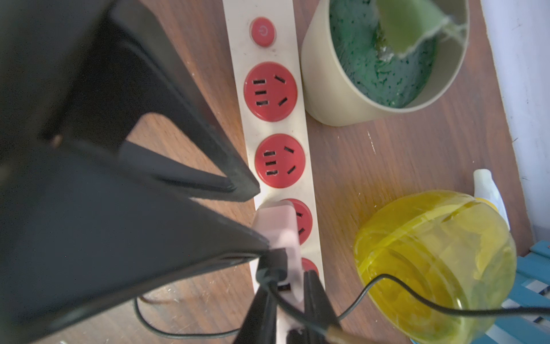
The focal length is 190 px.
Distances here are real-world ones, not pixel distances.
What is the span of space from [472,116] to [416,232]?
0.181 m

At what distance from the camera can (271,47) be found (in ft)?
0.428

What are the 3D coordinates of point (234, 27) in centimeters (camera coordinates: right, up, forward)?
(-3.0, 8.9, 12.5)

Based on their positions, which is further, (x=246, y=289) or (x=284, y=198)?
(x=246, y=289)

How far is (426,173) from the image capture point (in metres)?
0.207

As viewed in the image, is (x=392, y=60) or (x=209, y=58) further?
(x=209, y=58)

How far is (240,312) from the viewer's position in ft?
0.581

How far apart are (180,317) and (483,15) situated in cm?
41.4

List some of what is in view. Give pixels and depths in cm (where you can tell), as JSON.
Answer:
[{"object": "cream power strip", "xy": [238, 53], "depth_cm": 12.8}, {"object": "pink plug adapter", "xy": [278, 226]}, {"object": "black USB plug", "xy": [274, 263], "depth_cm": 8.2}, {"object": "yellow spray bottle", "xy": [431, 268], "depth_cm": 11.3}, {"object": "cream plant pot", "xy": [326, 101], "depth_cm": 13.1}]

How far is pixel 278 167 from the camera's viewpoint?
0.135m

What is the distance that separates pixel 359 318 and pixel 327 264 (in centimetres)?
6.3

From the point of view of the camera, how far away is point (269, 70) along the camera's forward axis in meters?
0.130

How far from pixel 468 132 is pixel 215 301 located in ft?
1.016

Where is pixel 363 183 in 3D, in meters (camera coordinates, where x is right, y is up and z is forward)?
(0.084, -0.009, 0.194)

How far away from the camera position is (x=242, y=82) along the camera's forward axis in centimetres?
13.1

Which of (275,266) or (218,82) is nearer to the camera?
(275,266)

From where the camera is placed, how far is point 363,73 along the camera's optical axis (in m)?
0.117

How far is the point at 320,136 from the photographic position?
181mm
